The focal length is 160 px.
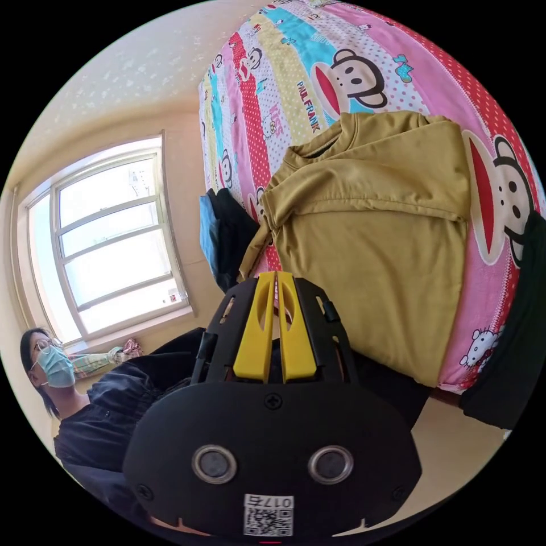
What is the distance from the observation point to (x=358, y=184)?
212 mm

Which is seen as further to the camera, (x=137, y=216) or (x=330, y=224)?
(x=137, y=216)

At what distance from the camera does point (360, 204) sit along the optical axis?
0.224 m

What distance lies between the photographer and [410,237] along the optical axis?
186 mm

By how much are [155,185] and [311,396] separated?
1730mm

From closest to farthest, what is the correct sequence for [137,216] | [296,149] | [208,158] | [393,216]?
[393,216]
[296,149]
[208,158]
[137,216]

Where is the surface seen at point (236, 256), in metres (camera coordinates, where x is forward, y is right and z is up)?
(0.589, -0.140, 0.084)

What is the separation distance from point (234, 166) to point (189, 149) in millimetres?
942

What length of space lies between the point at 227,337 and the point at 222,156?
797mm

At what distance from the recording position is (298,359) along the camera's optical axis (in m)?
0.064

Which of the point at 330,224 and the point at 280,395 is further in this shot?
the point at 330,224

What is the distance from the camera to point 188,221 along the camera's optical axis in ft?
3.740

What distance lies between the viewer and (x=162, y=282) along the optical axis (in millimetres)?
1284

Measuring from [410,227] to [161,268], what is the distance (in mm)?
1651

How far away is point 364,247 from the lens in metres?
0.254

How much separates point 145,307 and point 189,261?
0.649 metres

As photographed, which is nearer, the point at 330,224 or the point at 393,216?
the point at 393,216

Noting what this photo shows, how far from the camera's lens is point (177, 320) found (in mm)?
1283

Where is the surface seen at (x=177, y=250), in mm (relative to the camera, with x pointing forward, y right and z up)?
(1155, -781, 232)

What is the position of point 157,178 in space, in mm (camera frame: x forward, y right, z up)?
(1041, -1044, 907)

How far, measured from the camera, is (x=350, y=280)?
295mm

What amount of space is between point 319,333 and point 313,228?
296 mm

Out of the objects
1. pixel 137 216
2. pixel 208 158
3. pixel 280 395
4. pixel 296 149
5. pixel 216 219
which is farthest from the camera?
pixel 137 216
